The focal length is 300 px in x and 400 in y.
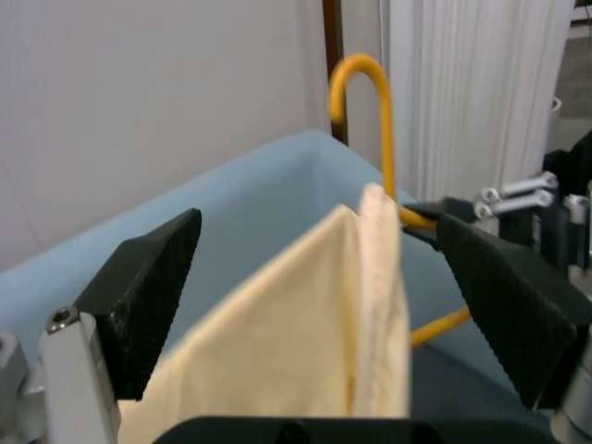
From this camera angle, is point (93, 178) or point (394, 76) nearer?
point (93, 178)

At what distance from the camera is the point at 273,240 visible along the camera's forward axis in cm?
67.8

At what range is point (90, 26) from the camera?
523 millimetres

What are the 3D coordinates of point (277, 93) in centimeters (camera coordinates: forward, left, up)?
(81.9, 4.3, 26.4)

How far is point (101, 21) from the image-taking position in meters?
0.533

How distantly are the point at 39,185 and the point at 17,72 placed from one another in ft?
0.444

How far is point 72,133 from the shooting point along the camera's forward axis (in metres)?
0.531

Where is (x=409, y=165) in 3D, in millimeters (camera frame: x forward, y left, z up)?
(1197, -466, 174)

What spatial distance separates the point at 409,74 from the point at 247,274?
83.6 cm

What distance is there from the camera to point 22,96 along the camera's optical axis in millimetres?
479

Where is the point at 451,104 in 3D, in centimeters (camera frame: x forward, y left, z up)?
(100.8, -53.8, 30.2)

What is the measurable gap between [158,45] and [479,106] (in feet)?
3.059

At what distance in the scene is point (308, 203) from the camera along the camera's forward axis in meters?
0.744

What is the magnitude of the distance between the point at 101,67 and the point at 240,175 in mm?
295

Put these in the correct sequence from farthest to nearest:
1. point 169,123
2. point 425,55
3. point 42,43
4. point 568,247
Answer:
1. point 425,55
2. point 169,123
3. point 42,43
4. point 568,247

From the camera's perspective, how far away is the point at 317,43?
2.924ft

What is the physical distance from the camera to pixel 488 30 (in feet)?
2.754

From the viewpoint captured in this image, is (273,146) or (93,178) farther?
(273,146)

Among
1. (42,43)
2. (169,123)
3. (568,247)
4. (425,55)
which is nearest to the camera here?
(568,247)

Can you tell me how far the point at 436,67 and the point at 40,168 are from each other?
3.524 ft

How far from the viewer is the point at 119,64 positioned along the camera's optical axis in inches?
22.13

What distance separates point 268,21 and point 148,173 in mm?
415

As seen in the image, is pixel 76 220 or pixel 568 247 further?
pixel 76 220
